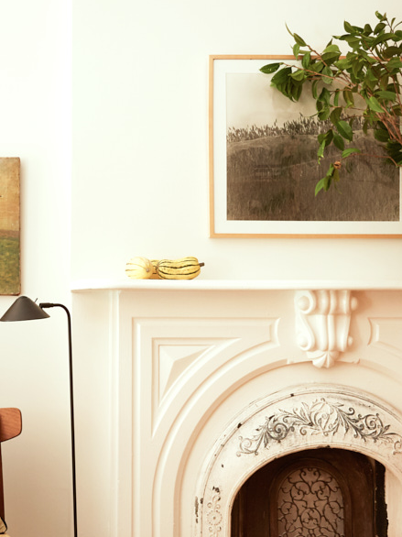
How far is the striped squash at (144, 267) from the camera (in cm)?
245.3
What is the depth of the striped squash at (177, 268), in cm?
247.3
